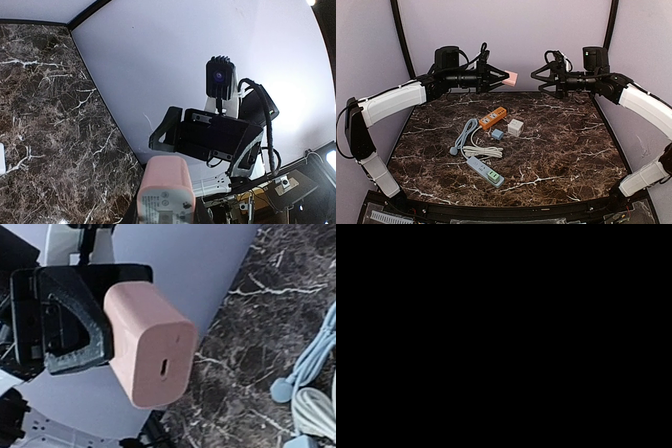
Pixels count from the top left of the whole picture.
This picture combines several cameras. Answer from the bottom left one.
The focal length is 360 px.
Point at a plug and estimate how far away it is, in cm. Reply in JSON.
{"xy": [148, 345], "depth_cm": 13.7}
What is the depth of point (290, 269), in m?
0.66
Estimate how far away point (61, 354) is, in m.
0.20
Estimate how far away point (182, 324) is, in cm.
14.0
